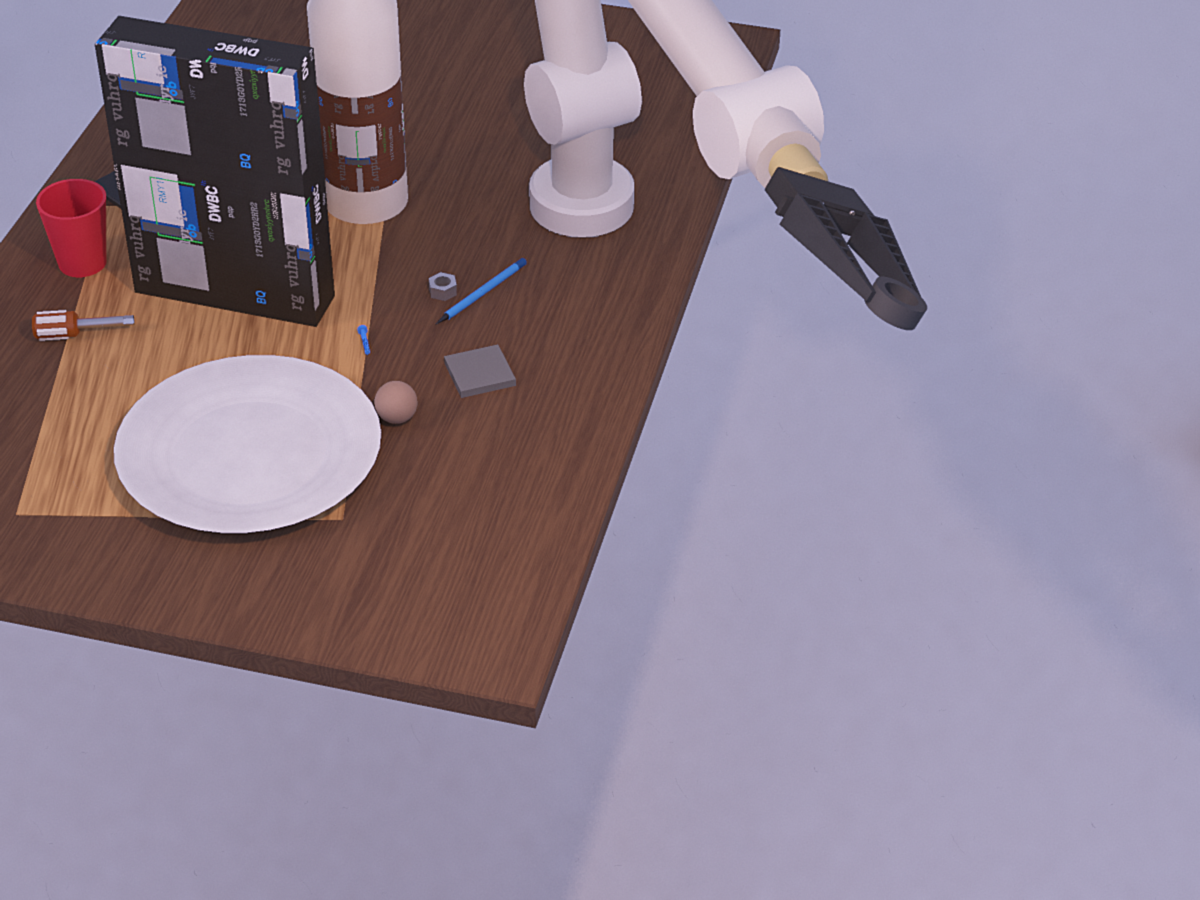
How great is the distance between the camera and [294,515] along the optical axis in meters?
1.986

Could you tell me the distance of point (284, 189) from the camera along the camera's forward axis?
2.099 metres

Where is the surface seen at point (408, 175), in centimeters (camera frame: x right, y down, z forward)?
(-20.4, -29.2, 239.7)

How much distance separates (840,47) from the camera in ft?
13.199

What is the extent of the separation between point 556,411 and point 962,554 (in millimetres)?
1113

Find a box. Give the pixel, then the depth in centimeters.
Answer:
[219, 168], 210.4 centimeters

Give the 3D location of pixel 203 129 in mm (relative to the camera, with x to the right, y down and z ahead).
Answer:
(-366, -296, 2079)

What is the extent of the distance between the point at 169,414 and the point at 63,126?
1866 mm

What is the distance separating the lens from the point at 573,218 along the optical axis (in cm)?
229.9

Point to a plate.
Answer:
(247, 443)

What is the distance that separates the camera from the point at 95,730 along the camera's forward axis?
9.280ft

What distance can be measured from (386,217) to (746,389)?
1.096 meters

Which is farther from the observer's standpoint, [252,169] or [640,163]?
[640,163]

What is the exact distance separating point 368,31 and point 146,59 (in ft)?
0.782

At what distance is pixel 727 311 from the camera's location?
3463 mm

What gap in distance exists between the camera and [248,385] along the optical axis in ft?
6.972

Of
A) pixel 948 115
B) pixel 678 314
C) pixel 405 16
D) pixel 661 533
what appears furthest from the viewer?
pixel 948 115

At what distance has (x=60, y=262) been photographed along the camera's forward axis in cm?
225.2

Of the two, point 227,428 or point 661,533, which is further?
point 661,533
